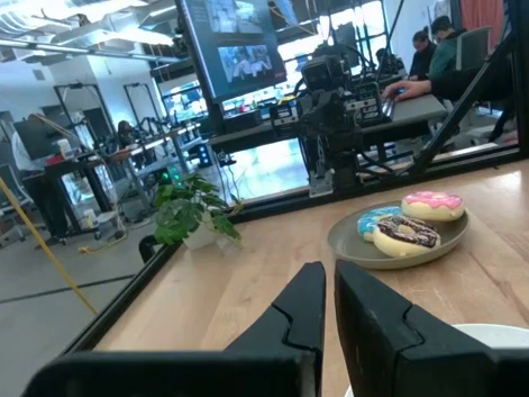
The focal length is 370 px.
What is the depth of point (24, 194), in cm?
401.1
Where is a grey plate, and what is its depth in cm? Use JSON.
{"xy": [380, 260], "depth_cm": 43.4}
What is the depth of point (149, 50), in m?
4.796
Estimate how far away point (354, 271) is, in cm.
9.6
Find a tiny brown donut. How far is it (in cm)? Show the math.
Position in the image: (404, 236)
Endpoints: (373, 236), (439, 236)
Size in the image = 439 - 373 = 66 px
Real size: about 7.8 cm
Distance from the camera = focal length * real size / size in the image = 370 * 7.8 / 66 = 43.7 cm
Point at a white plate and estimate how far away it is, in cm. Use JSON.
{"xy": [499, 336], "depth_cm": 28.8}
